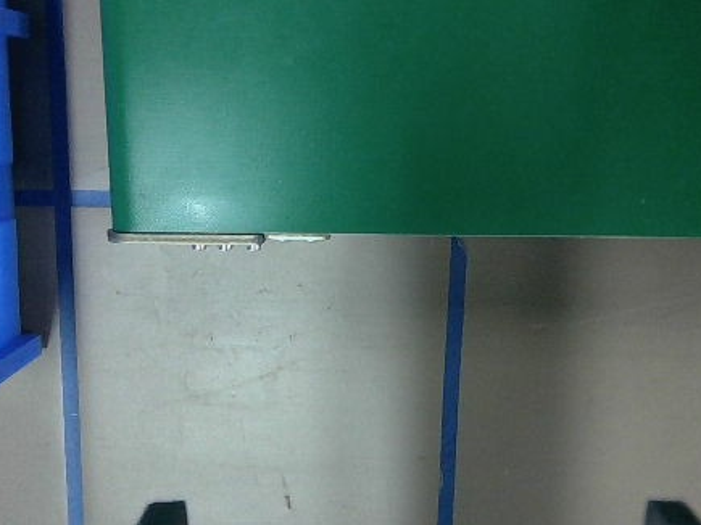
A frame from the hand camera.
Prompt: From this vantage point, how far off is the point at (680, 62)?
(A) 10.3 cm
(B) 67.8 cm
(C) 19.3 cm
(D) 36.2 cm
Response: D

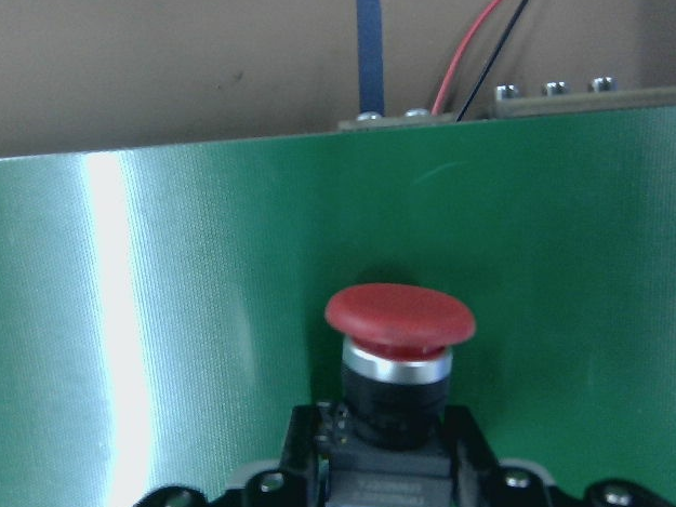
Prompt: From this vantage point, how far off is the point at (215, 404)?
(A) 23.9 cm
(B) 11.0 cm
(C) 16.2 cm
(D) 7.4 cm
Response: C

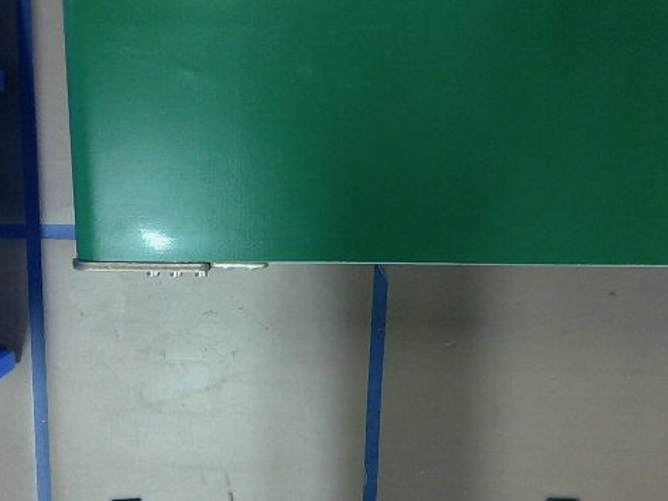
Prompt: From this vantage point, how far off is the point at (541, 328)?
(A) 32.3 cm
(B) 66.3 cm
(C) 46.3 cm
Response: C

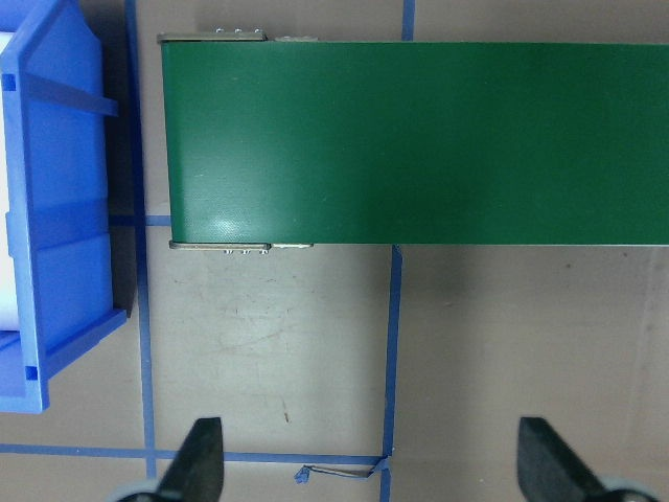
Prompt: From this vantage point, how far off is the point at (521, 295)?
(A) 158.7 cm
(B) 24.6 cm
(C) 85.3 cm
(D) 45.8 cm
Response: D

